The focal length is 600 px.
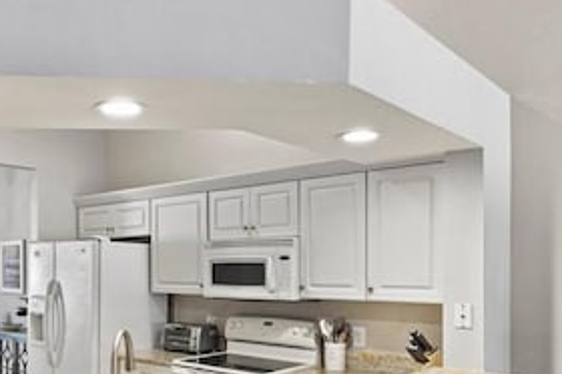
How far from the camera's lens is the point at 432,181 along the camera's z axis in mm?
3262

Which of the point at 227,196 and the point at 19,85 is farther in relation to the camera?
the point at 227,196

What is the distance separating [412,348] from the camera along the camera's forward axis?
11.0ft

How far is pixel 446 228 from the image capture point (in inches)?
124

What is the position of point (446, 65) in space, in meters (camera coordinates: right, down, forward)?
(0.63, -0.46, 2.59)

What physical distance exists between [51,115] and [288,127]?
901 mm

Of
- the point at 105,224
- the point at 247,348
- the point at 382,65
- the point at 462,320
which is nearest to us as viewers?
the point at 382,65

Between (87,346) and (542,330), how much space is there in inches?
115

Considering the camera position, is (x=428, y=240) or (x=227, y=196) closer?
(x=428, y=240)

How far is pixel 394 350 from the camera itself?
363cm

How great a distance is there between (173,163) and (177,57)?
131 inches

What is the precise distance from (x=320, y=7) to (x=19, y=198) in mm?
4153

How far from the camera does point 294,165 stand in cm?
404

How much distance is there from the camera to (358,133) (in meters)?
2.59

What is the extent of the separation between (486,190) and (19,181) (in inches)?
154

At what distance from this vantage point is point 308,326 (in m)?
3.88

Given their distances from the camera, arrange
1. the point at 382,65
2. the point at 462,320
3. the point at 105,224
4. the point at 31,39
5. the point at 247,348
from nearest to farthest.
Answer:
the point at 31,39
the point at 382,65
the point at 462,320
the point at 247,348
the point at 105,224

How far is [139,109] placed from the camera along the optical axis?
2.06m

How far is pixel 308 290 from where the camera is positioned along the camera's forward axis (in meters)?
3.69

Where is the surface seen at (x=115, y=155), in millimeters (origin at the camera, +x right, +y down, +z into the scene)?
(-1578, -290, 5524)

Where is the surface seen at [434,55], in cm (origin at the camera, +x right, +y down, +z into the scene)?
(56, -48, 248)

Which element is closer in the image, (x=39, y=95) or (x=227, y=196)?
(x=39, y=95)

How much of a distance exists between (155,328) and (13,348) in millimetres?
1317
